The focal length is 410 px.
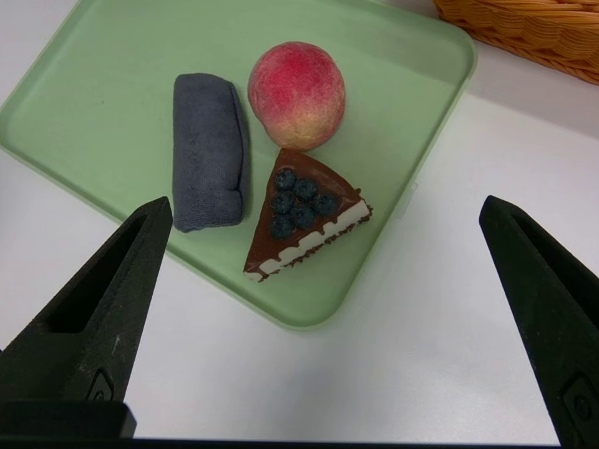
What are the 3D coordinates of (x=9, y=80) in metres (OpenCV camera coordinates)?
(-0.301, -0.149, 0.408)

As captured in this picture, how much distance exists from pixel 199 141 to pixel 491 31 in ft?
0.765

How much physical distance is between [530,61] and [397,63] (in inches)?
3.92

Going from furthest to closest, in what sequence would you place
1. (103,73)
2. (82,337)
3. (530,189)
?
(103,73)
(530,189)
(82,337)

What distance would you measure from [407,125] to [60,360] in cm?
29.8

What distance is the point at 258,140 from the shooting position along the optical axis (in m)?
0.337

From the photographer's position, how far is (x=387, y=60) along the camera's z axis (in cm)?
33.5

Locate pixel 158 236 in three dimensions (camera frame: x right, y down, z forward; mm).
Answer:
(-38, 3, 108)

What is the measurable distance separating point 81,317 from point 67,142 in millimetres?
353

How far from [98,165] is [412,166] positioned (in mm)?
271

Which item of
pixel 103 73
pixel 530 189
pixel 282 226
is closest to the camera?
pixel 282 226

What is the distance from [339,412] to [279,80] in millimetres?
225

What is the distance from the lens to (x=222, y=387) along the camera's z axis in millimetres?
291

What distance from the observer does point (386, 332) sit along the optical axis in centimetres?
28.2

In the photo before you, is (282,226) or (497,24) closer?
(282,226)

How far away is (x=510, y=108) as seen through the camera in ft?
1.010

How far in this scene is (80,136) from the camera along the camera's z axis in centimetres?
37.1

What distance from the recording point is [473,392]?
0.862 ft

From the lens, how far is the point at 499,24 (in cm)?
29.0

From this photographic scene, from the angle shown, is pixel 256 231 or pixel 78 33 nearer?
pixel 256 231

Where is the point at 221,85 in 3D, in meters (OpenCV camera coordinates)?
(-0.061, -0.110, 0.317)

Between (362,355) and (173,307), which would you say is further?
(173,307)

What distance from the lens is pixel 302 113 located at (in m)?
0.274
